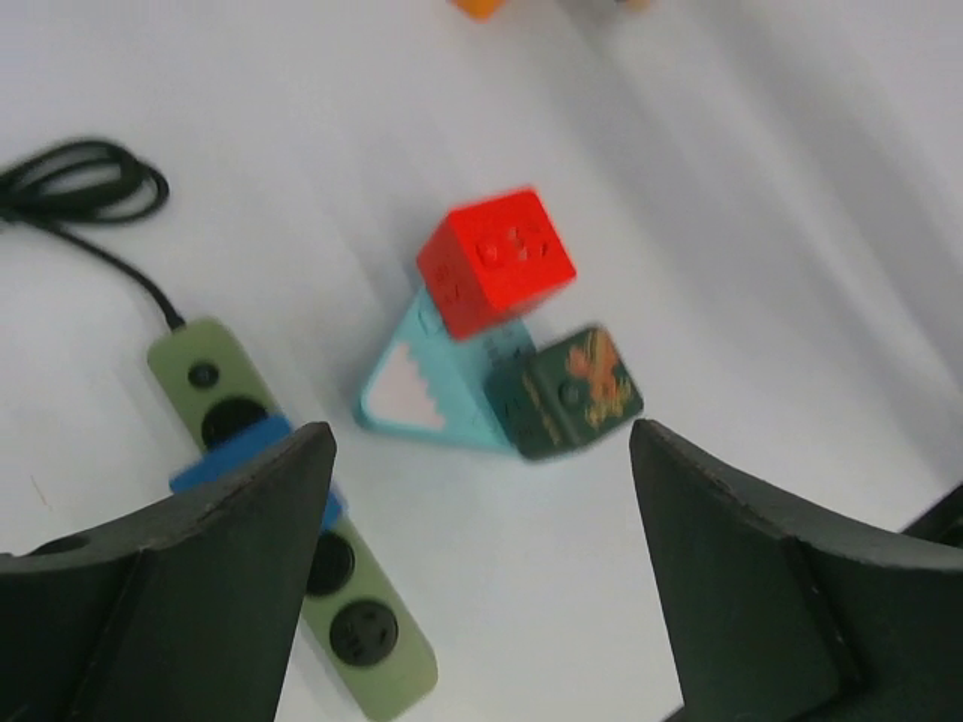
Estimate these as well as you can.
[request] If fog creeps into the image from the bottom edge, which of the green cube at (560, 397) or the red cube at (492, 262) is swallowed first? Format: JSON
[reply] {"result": "the green cube"}
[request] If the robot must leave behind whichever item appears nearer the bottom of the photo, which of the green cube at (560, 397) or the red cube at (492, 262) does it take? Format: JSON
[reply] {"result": "the red cube"}
